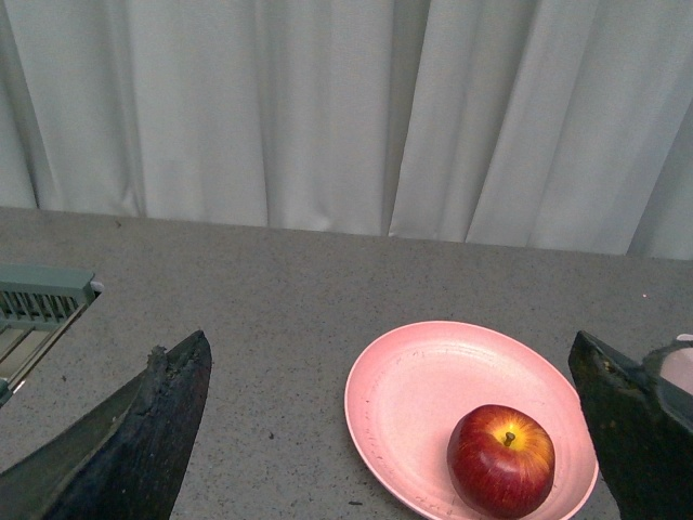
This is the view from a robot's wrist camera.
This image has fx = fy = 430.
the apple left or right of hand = right
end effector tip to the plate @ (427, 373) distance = 375 millimetres
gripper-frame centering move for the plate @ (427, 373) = 76 millimetres to the right and 259 millimetres down
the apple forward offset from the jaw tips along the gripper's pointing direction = 117 millimetres
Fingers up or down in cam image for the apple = down
